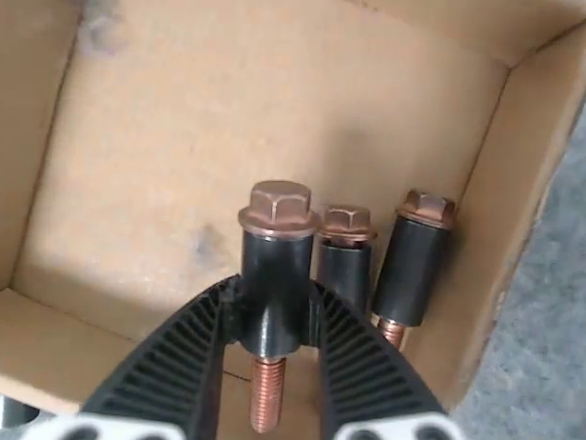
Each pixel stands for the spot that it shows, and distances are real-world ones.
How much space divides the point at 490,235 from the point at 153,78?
13.2cm

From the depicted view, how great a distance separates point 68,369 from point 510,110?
0.548 feet

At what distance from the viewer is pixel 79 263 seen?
0.166 meters

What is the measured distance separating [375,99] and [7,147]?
13.0 centimetres

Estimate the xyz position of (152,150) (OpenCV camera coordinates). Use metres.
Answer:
(-0.053, -0.027, 0.164)

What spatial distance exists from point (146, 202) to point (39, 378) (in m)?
0.067

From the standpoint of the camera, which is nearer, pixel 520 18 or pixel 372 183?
pixel 520 18

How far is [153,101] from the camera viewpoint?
165mm

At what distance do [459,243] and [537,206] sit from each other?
33 millimetres

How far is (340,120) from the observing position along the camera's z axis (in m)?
0.160

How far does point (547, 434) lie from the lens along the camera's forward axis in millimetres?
155

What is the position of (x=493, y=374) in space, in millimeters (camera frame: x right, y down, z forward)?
(74, 57, 157)

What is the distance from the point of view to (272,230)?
0.352 feet

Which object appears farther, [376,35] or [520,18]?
[376,35]

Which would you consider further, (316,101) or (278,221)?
(316,101)

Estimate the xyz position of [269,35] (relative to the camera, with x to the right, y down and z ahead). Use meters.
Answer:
(-0.009, -0.070, 0.163)

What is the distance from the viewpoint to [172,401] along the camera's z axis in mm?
84

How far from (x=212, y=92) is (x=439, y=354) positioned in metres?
0.123

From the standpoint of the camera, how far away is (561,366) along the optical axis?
0.155 meters

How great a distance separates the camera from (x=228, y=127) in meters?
0.163

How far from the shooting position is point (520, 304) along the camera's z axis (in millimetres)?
156
